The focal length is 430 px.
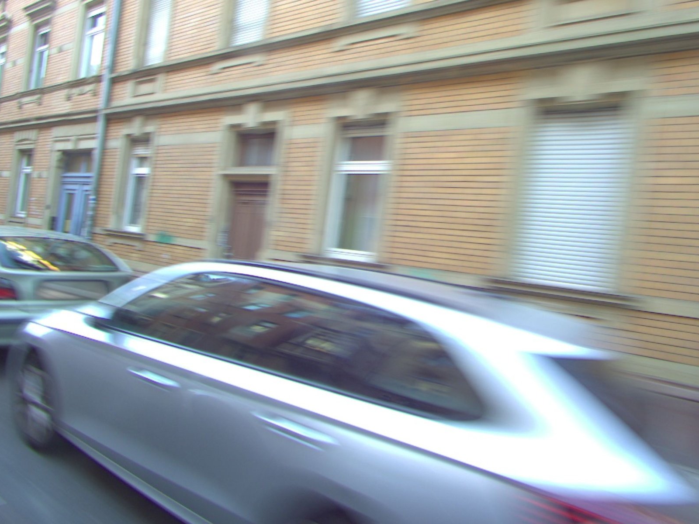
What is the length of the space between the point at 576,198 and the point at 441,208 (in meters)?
1.62

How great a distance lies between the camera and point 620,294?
4.36m

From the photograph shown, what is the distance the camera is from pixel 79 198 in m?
11.8

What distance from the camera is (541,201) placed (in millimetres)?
5108

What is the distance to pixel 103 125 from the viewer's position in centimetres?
1071

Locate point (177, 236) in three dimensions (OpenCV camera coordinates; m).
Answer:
(-3.43, -0.49, 8.89)

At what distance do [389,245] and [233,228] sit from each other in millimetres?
3583

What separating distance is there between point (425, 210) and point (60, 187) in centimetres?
1113

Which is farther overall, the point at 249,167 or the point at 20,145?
the point at 20,145

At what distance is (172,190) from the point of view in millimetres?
9073

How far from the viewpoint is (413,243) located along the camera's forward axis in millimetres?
5858

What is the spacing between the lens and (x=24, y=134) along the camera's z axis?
529 inches

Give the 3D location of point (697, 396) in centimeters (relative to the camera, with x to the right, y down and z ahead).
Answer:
(335, 125, 392)

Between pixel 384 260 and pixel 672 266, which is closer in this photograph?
pixel 672 266

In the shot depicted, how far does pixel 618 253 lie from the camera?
449 centimetres

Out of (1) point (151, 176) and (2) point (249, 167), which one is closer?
(2) point (249, 167)

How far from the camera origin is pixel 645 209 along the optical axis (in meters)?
4.36

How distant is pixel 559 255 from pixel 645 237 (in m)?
0.90

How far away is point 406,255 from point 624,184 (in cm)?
270

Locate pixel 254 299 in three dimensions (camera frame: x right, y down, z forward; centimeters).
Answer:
(-49, 19, 224)

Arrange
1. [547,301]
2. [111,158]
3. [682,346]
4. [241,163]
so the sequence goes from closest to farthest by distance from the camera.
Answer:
[682,346] < [547,301] < [241,163] < [111,158]

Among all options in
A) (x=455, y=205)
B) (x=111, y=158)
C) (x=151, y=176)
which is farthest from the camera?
(x=111, y=158)

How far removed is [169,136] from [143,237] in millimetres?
2092
